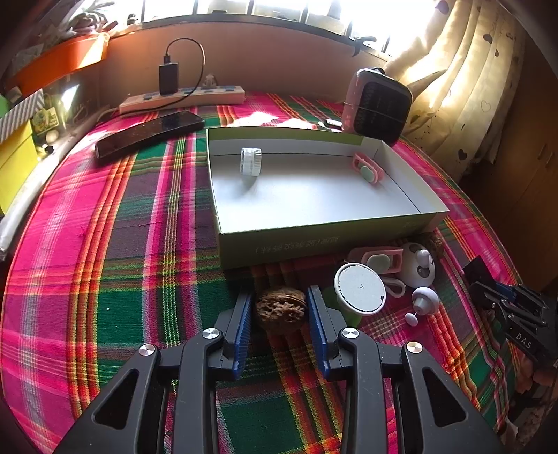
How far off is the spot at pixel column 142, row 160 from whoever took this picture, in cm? Close to 20.1 centimetres.
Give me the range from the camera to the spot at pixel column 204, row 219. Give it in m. Close to 0.163 metres.
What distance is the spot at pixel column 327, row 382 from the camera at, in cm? The depth is 10.3 centimetres.
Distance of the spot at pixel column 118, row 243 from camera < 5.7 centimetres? No.
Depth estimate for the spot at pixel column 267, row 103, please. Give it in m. About 0.394 metres.
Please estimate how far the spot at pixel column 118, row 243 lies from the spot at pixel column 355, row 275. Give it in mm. 171 millimetres or so.
